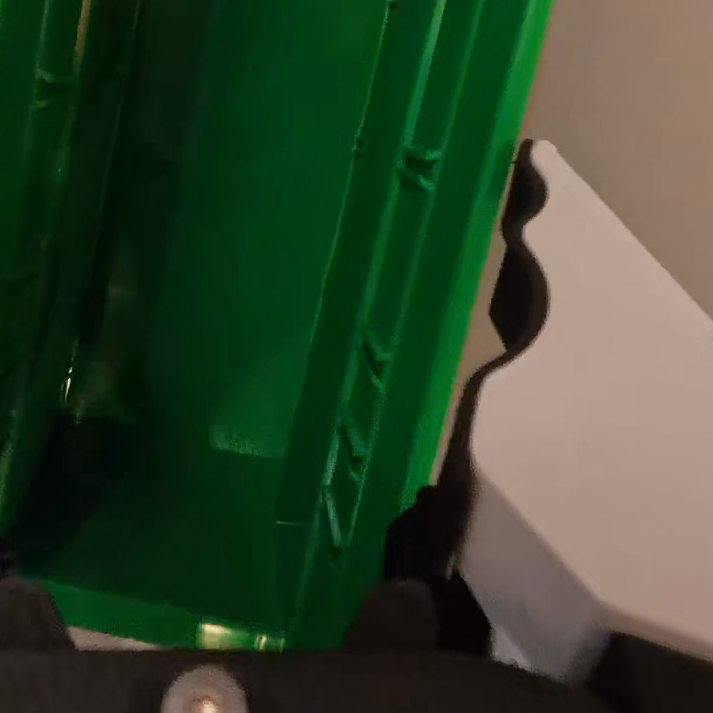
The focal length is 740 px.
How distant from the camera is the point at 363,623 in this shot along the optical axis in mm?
65

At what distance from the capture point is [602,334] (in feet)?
0.309

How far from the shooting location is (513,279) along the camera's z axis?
109 mm

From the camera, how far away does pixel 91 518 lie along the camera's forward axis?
0.223 metres

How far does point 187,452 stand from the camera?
249 millimetres

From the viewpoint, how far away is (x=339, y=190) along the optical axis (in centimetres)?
22.9

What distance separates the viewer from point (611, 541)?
74 mm

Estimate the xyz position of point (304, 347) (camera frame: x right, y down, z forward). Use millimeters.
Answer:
(-19, -4, 245)

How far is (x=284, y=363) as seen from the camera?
0.808 feet

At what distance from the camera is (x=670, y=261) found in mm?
289

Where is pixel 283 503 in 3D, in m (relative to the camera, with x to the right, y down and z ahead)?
(-0.025, 0.043, 0.243)
